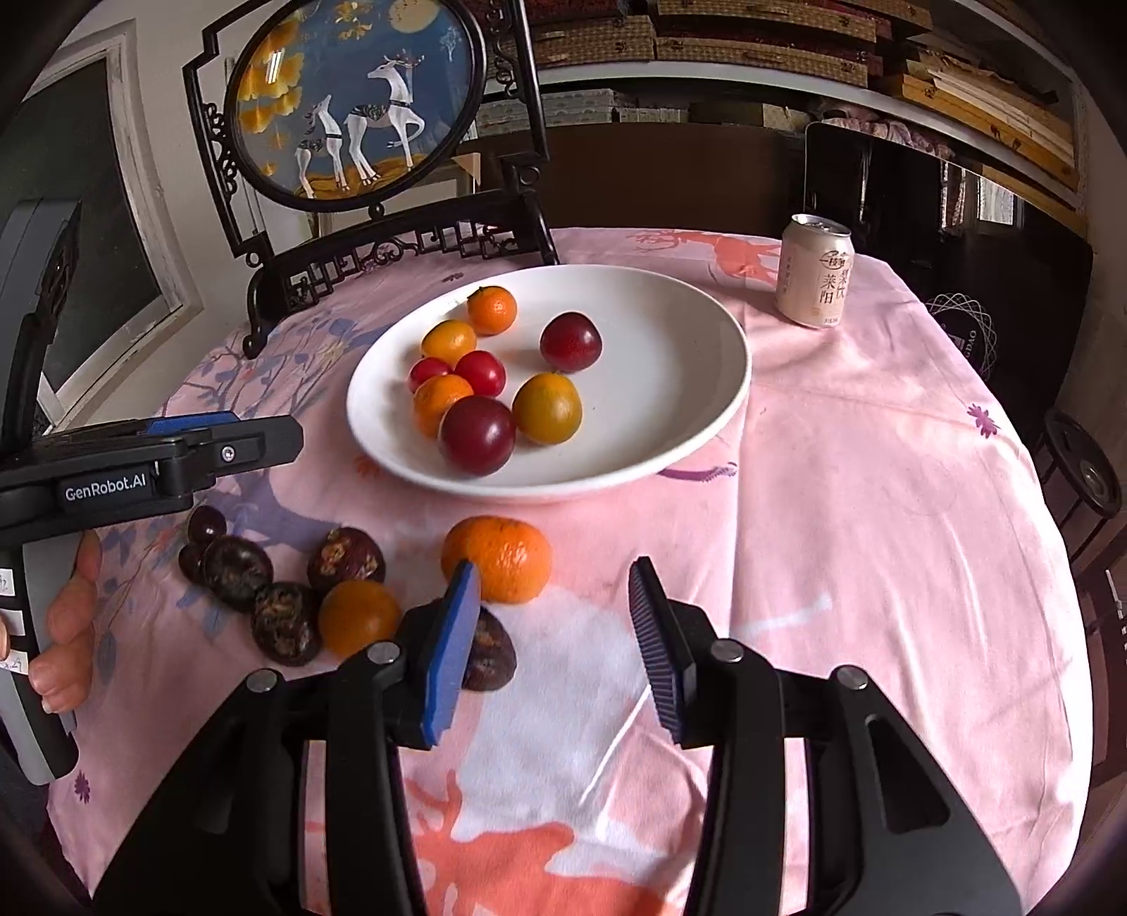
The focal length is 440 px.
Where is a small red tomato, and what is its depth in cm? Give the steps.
Pixel: (479, 367)
Edge pixels: (466, 354), (501, 392)
Apparent size = sqrt((501 - 466)**2 + (392 - 354)**2) = 52 px
Physical size ~ 3.2 cm
Distance from the camera = focal length * physical size / apparent size = 440 * 3.2 / 52 = 27.1 cm
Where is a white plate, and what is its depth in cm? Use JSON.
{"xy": [670, 376], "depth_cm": 26.9}
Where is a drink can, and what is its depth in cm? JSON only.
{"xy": [816, 258], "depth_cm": 26.9}
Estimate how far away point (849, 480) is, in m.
0.20
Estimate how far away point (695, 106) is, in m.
0.86
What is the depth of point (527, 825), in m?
0.11
